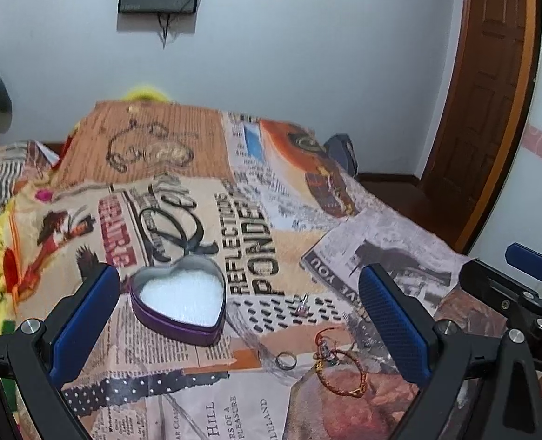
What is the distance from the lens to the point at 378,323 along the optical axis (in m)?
0.099

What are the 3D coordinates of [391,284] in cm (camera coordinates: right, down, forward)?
(4.5, 2.5, 9.8)

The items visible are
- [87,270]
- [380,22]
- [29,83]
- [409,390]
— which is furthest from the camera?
[380,22]

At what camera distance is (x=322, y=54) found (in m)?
1.448

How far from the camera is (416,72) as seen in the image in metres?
1.684

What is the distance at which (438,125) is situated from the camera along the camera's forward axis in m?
1.914

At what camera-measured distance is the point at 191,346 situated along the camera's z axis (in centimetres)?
25.4

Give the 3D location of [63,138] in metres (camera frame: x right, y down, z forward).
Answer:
(-1.187, -0.442, 1.280)

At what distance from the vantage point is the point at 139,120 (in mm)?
699

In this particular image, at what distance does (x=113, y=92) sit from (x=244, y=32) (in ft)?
2.543

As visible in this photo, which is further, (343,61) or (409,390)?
(343,61)

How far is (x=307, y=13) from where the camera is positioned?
4.186 feet

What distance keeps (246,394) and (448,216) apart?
216.3 cm

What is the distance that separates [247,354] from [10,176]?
962 mm

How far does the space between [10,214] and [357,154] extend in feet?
6.513

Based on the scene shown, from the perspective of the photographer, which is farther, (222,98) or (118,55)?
(222,98)

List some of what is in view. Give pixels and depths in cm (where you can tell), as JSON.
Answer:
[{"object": "glossy metal tin", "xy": [177, 307], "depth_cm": 26.3}, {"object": "blanket", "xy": [190, 183]}]

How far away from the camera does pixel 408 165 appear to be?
7.165 feet
